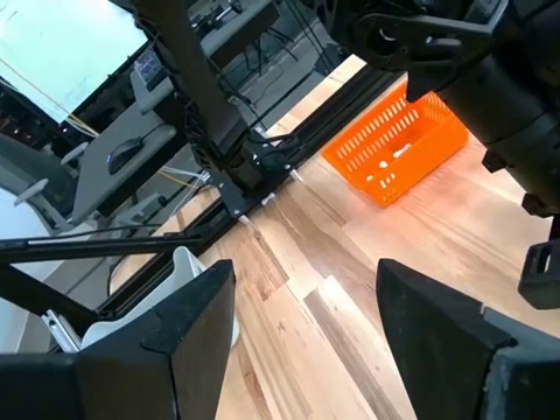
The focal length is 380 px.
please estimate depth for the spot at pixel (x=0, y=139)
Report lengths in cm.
The depth is 252.0 centimeters.
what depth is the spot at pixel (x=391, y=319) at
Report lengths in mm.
About 94 millimeters.
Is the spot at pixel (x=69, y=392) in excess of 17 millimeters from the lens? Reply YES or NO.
YES
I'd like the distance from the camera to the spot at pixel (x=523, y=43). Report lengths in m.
That's 0.195 meters.
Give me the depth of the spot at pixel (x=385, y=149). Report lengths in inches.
19.8 inches, roughly.
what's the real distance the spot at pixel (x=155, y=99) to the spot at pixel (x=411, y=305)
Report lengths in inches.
Straight line: 36.8 inches.
